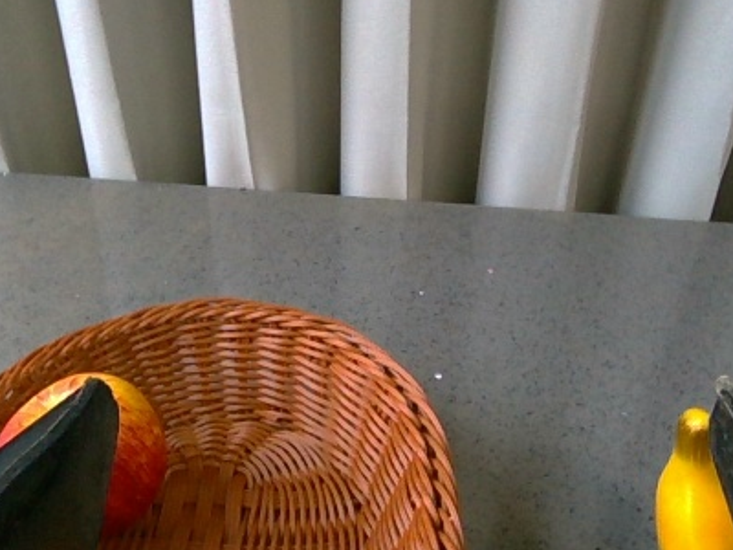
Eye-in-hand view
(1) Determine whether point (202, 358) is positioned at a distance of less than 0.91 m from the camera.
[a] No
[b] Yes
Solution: [b] Yes
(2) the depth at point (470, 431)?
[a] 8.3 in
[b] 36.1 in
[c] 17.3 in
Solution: [c] 17.3 in
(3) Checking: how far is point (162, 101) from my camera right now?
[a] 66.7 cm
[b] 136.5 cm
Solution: [a] 66.7 cm
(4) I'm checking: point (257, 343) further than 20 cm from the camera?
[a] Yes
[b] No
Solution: [a] Yes
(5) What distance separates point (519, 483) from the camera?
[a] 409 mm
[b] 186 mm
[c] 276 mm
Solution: [a] 409 mm
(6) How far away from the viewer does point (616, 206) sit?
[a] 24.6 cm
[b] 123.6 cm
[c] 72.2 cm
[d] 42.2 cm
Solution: [c] 72.2 cm
